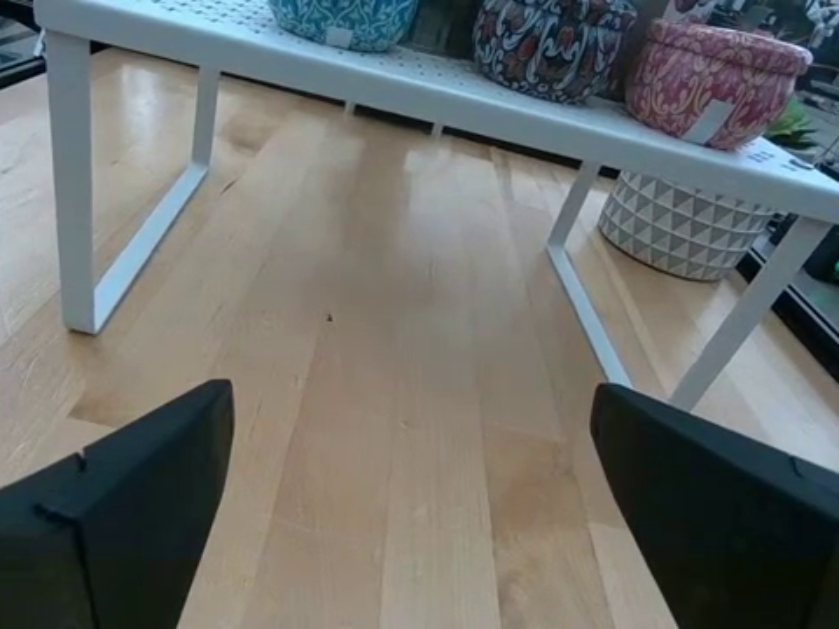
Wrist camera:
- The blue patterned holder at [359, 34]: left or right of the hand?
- left
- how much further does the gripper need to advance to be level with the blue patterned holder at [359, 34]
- 140 mm
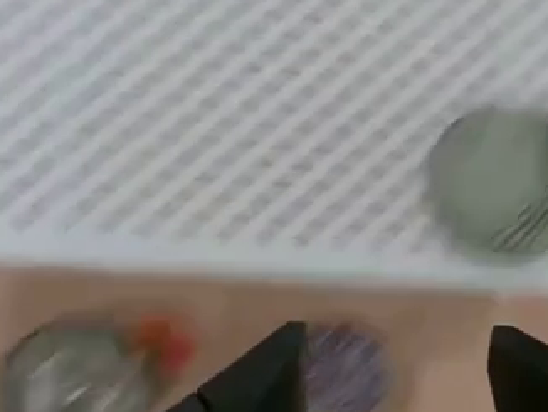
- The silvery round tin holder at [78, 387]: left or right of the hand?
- left
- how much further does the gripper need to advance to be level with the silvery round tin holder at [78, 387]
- 147 mm
